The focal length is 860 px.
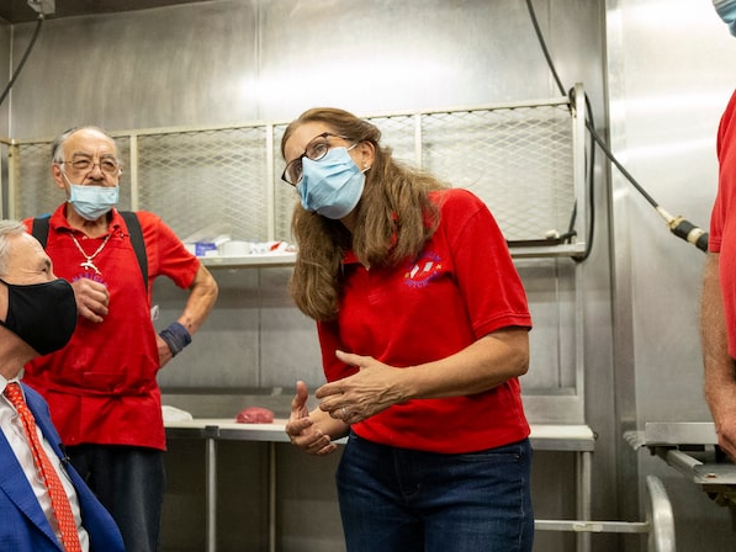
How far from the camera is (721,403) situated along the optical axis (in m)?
1.29

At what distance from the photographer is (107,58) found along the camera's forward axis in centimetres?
412

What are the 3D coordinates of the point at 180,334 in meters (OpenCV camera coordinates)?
(-0.59, 0.19, 2.73)

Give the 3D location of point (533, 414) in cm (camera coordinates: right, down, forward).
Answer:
(66, 56, 347)

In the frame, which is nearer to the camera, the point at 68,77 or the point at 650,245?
the point at 650,245

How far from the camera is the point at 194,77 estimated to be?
4021 millimetres

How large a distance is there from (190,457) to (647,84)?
8.21 ft

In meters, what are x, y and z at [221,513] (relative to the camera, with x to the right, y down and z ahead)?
(-0.66, 1.06, 3.86)

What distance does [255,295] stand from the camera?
12.7 feet

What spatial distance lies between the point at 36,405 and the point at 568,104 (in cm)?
239

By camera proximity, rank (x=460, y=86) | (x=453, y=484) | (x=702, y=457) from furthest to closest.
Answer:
(x=460, y=86)
(x=702, y=457)
(x=453, y=484)

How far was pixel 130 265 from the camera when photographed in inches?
100

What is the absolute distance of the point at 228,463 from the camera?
3.85 meters

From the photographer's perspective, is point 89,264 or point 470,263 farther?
point 89,264

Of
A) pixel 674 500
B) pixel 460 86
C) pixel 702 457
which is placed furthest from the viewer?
pixel 460 86

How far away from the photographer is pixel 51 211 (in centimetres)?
401

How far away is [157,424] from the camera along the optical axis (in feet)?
8.13

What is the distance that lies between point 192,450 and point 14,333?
244cm

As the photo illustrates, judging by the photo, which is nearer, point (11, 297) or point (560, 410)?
point (11, 297)

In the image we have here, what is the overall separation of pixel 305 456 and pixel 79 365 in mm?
1587

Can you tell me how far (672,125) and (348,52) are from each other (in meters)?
1.48

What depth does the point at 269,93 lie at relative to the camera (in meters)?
3.94

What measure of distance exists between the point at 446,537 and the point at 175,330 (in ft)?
5.04
